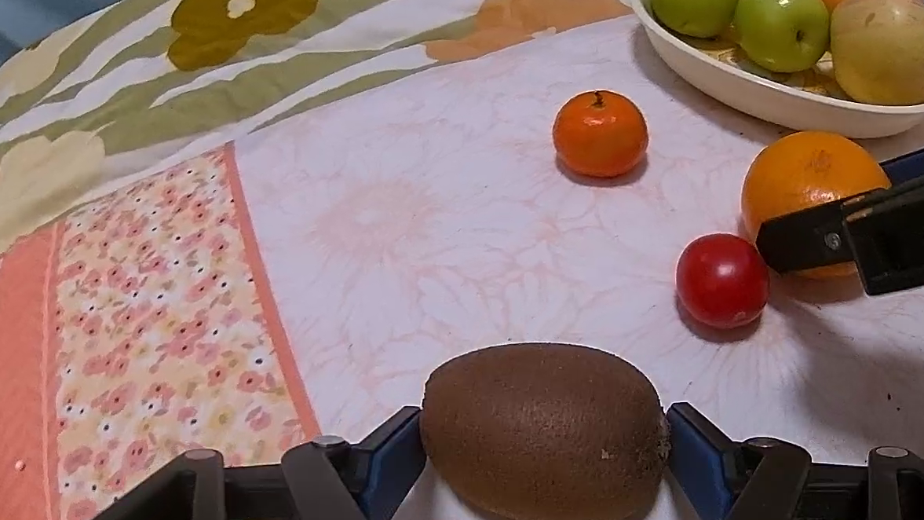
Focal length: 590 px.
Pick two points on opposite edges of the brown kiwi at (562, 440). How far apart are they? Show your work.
True span ≈ 6.1 cm
Edge pixels: (421, 440), (668, 440)
Apparent span = 668 - 421 = 247 px
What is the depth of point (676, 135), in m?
0.263
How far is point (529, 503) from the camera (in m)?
0.130
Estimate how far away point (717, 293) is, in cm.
17.9
